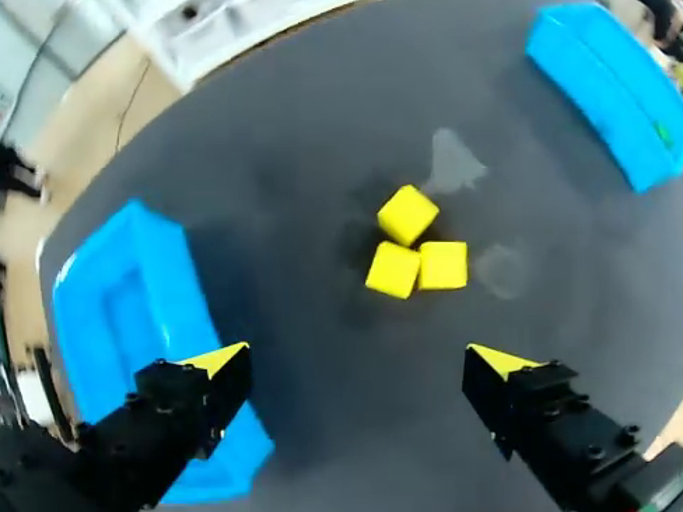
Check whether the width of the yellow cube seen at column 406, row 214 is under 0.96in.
No.

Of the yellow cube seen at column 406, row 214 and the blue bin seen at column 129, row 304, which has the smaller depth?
The yellow cube.

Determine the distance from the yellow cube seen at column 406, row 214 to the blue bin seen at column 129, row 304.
286mm.

